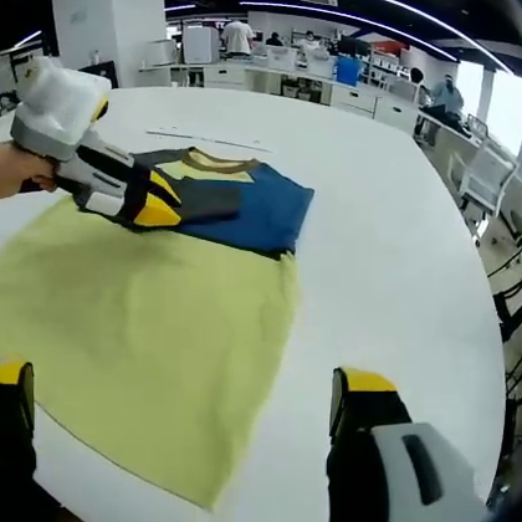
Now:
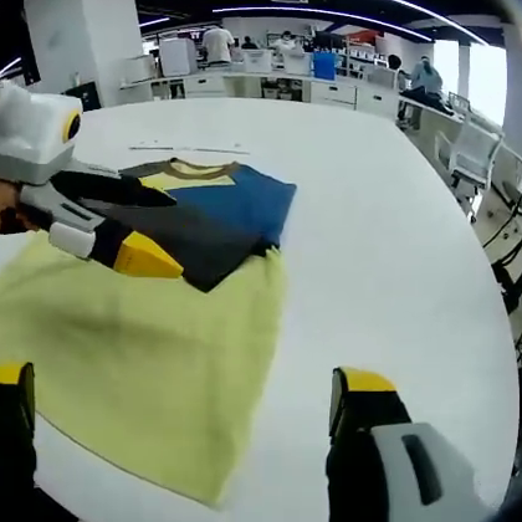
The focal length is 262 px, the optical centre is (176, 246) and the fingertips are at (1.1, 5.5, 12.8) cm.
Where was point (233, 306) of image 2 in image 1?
[244, 308]
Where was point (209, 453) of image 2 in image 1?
[209, 454]
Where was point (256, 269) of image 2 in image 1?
[270, 272]
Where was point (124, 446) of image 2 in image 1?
[125, 444]
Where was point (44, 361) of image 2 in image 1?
[44, 348]
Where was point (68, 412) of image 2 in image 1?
[68, 405]
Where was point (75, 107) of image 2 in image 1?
[104, 87]
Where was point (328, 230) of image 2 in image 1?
[342, 240]
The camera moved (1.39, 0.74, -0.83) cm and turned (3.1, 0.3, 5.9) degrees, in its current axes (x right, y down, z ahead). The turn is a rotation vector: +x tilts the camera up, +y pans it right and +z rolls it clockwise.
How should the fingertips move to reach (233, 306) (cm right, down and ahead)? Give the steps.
Match in image 1: (244, 308)
Lens distortion: too large to triangulate
Estimated depth ≈ 22.6 cm
Right of the camera ≈ 5.0 cm
Down from the camera ≈ 5.4 cm
Offset = (right, down, depth) - fingertips = (5.0, 5.4, 22.6) - (1.1, 5.5, 12.8) = (3.9, -0.1, 9.8) cm
Between the fingers? no
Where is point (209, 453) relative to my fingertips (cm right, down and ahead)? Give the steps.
Match in image 1: (209, 454)
Lens distortion: too large to triangulate
Estimated depth ≈ 13.4 cm
Right of the camera ≈ 2.2 cm
Down from the camera ≈ 13.8 cm
Offset = (right, down, depth) - fingertips = (2.2, 13.8, 13.4) - (1.1, 5.5, 12.8) = (1.1, 8.3, 0.6) cm
Between the fingers? no
